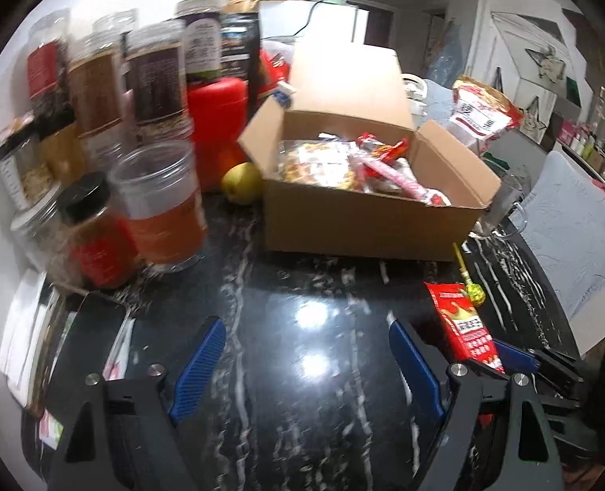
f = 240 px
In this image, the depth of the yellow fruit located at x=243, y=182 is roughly 27.6 cm.
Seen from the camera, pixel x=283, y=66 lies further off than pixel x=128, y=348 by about 29.8 cm.
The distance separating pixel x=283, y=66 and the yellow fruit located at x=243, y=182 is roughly 39.3 cm.
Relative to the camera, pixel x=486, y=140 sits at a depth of 34.2 cm.
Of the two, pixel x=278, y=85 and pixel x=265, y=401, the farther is pixel x=278, y=85.
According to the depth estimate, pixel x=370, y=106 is 37.2 cm from the camera.
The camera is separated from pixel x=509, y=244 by 31.8 cm.
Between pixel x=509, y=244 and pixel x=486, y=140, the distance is 20.5 cm.
